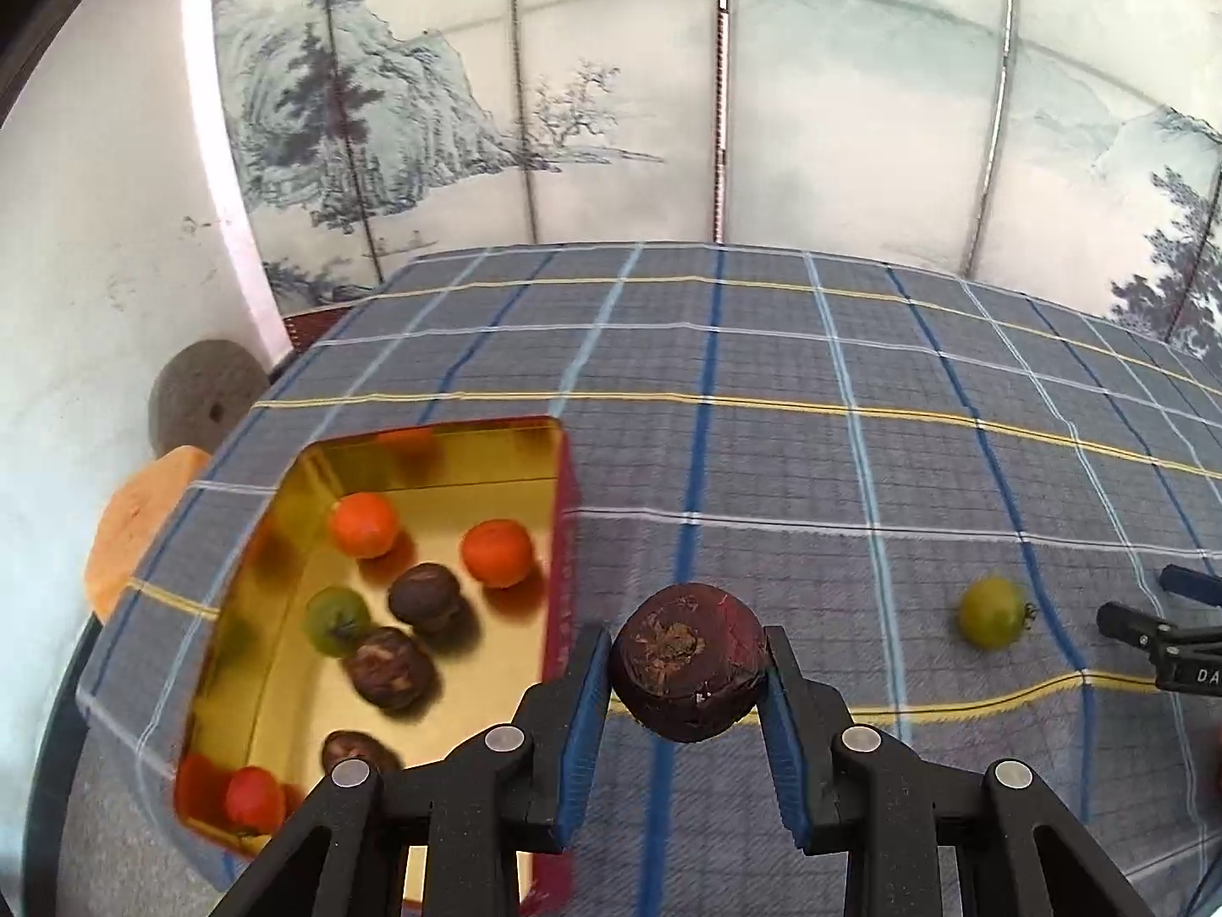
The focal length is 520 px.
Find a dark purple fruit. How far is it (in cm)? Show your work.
Location: (688, 662)
Opposite edges: (630, 710), (751, 612)
Span in the image = √((751 - 630)² + (710 - 612)²) = 156 px
Physical span ≈ 3.4 cm
Depth = focal length × physical span / span in the image = 520 × 3.4 / 156 = 11.3 cm
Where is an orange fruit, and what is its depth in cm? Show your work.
Location: (496, 551)
Opposite edges: (490, 519), (504, 588)
Span in the image = √((504 - 490)² + (588 - 519)²) = 70 px
Physical span ≈ 3.4 cm
Depth = focal length × physical span / span in the image = 520 × 3.4 / 70 = 25.3 cm
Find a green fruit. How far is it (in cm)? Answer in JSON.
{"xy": [336, 612], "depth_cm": 20.4}
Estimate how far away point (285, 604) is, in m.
0.233
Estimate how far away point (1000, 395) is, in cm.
38.0
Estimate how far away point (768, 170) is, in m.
0.773
